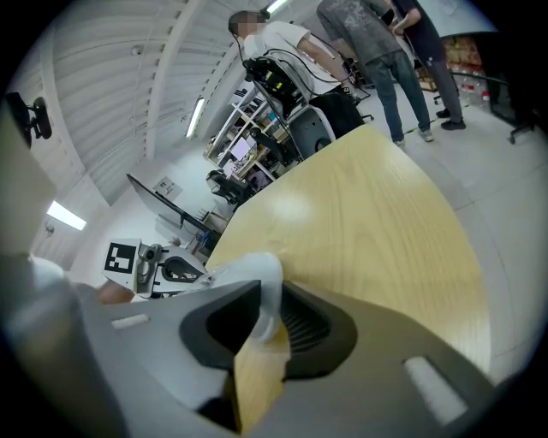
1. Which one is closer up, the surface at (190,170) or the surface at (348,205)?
The surface at (348,205)
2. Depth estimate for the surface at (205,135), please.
144.0 in
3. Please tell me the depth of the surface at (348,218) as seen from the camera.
5.8 in
